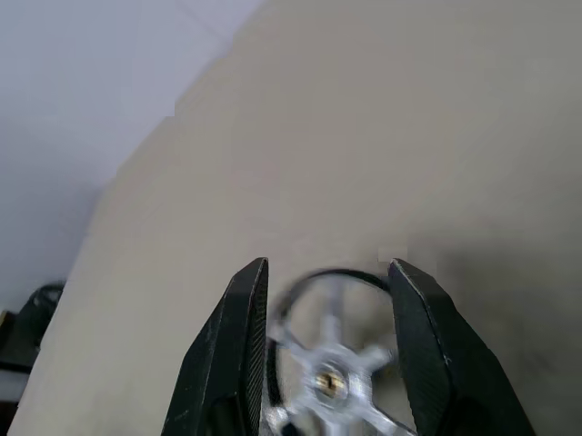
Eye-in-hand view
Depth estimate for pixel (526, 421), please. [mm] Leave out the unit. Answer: 58
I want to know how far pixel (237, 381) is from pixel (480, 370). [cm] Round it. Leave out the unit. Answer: 4
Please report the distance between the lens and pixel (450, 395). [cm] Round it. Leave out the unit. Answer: 6
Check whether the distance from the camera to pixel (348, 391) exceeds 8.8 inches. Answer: No
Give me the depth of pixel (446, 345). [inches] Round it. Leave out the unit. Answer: 3
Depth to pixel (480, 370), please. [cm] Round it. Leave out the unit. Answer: 6
